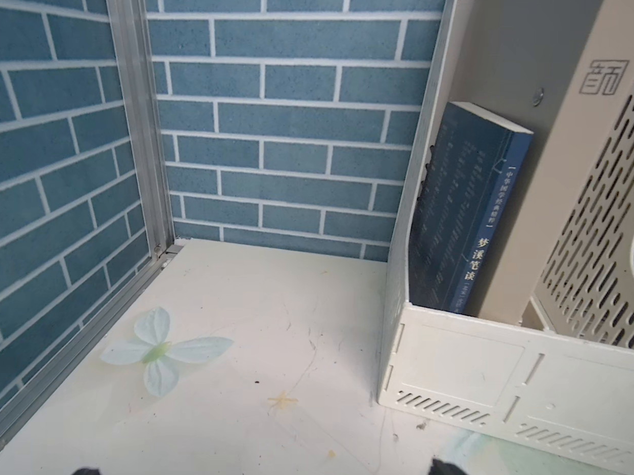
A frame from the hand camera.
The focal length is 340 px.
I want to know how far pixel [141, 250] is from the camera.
About 49.7 centimeters.

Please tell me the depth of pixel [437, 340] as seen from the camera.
About 23.9 centimeters.

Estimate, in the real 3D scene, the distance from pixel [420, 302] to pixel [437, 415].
About 8.1 centimeters.

